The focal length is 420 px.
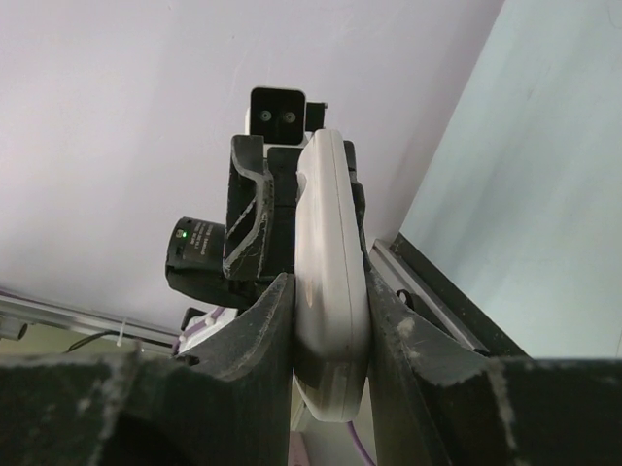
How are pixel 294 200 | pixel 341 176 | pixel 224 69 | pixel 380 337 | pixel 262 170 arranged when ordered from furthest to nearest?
pixel 224 69 > pixel 294 200 > pixel 262 170 > pixel 341 176 > pixel 380 337

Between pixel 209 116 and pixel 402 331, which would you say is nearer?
pixel 402 331

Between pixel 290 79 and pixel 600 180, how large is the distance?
0.474 metres

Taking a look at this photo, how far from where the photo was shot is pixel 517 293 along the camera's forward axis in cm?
39.5

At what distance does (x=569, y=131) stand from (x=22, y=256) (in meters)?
0.787

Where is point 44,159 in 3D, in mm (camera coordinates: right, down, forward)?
(-405, -112, 653)

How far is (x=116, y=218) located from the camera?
0.694 meters

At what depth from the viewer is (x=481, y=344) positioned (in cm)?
42.5

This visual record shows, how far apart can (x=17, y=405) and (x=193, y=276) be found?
309 mm

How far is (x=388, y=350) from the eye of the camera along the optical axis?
83mm

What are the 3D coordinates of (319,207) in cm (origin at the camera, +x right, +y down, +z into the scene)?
(0.3, -0.9, 15.2)

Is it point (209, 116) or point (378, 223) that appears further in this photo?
point (378, 223)

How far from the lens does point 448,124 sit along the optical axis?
0.653 meters

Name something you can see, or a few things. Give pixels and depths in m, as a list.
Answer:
- remote [330, 233]: 0.140 m

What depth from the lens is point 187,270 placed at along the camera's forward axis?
0.332 m

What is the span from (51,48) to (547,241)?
690 millimetres

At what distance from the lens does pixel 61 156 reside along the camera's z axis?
2.148 feet

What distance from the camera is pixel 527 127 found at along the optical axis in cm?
46.3
